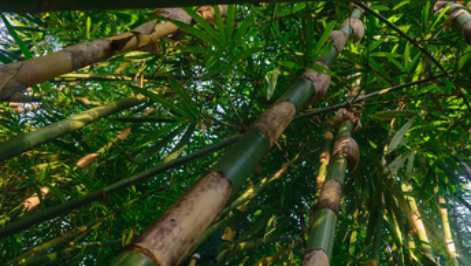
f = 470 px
As seen in the photo, which lies farther from the camera: point 319,246 or the bamboo internode segment seen at 184,222? Use a full sentence.
Depth comparison of point 319,246 and the bamboo internode segment seen at 184,222: the farther is point 319,246.

point 162,229 further than 200 cm from cam
Return a boolean.
false

What's the 3D distance point 141,244 to the bamboo internode segment seen at 184,222 (centimeters)? Use a full sentence.
The distance separating point 141,244 and the bamboo internode segment seen at 184,222 is roughly 8.8 cm.

